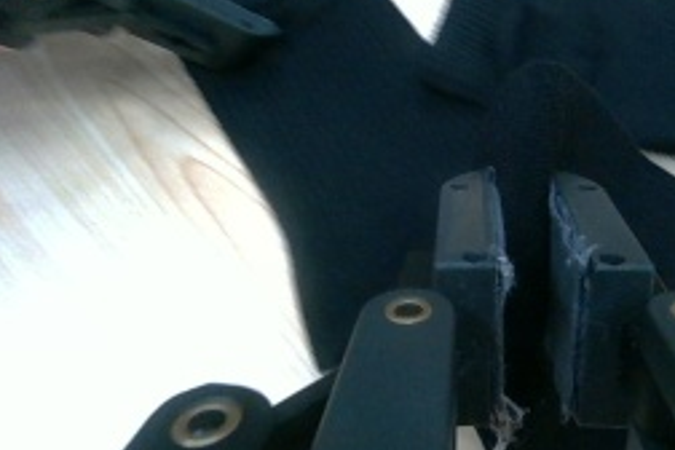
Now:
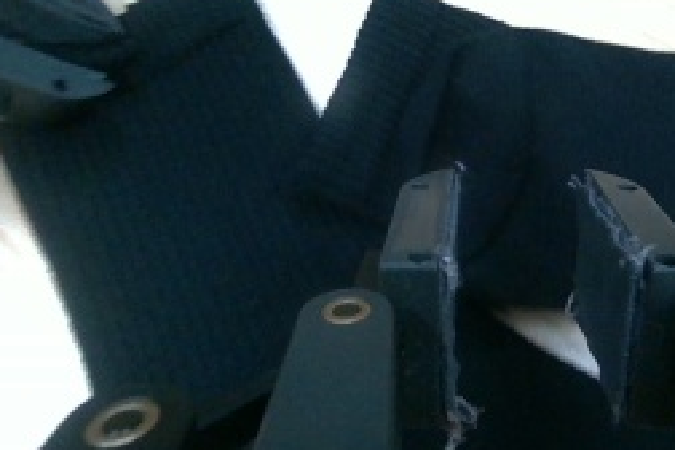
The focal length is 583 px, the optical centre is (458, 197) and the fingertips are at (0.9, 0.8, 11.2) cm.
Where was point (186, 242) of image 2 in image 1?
[337, 135]
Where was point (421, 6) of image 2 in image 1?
out of view
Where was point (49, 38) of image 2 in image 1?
out of view
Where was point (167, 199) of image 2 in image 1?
[320, 109]
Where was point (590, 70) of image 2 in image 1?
out of view
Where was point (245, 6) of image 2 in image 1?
out of view
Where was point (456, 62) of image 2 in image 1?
out of view
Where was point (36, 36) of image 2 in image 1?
out of view
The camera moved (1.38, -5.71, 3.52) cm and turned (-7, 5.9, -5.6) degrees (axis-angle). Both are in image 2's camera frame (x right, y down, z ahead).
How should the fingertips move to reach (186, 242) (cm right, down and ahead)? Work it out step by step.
In image 1: (337, 135)
Lens distortion: small
With the camera's turn undone = (337, 135) rotated by (7, -5.9, 5.6) degrees = (280, 44)
Shift in y = 44 − 242 = -198 px
Pixels from centre = 44 − 197 = -153 px
Depth = (focal length × move down − pixels from centre × move ahead) ÷ shift = (583 × (-5.71) − (-153) × 3.52) ÷ (-198) = (-3328.93 − (-538.56)) ÷ (-198) = -2790.37 ÷ (-198) = 14.1 cm
Right of the camera = (x − centre x) × depth ÷ focal length = (186 − 458) × 14.1 ÷ 583 = -6.6 cm
Down from the camera = (y − centre y) × depth ÷ focal length = (242 − 197) × 14.1 ÷ 583 = 1.1 cm
Offset = (right, down, depth) − fingertips = (-6.6, 1.1, 14.1) − (0.9, 0.8, 11.2) = (-7.5, 0.3, 2.9) cm
Between the fingers? no
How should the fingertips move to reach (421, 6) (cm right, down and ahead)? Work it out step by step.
In image 1: out of view, so can't triangulate
Depth by eye ≈ 16.9 cm
Right of the camera = (x − centre x) × depth ÷ focal length = (421 − 458) × 16.9 ÷ 583 = -1.1 cm
Down from the camera = (y − centre y) × depth ÷ focal length = (6 − 197) × 16.9 ÷ 583 = -5.5 cm
Offset = (right, down, depth) − fingertips = (-1.1, -5.5, 16.9) − (0.9, 0.8, 11.2) = (-2.0, -6.3, 5.7) cm
Between the fingers? no
